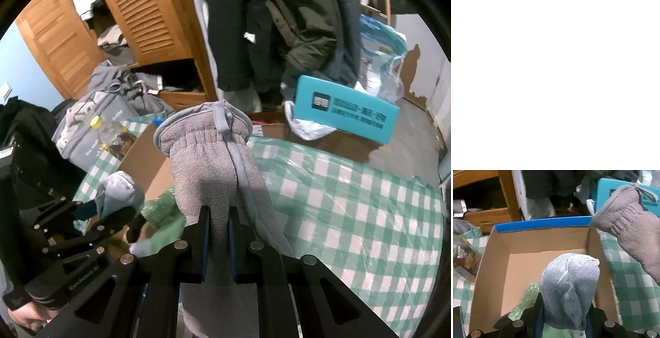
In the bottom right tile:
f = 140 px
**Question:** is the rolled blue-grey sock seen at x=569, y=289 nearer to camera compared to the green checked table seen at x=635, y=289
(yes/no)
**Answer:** Yes

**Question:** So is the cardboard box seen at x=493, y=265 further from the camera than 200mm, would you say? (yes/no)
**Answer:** Yes

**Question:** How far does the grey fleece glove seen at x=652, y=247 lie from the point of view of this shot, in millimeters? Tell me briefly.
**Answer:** The range from the camera to the grey fleece glove seen at x=652, y=247 is 110mm.

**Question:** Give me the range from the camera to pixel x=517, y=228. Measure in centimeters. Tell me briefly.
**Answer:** The distance between the lens and pixel x=517, y=228 is 31.5cm.

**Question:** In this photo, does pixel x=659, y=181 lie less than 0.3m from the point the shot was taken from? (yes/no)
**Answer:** No

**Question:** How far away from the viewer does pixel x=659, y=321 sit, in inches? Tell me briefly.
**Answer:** In this image, the depth of pixel x=659, y=321 is roughly 9.8in.

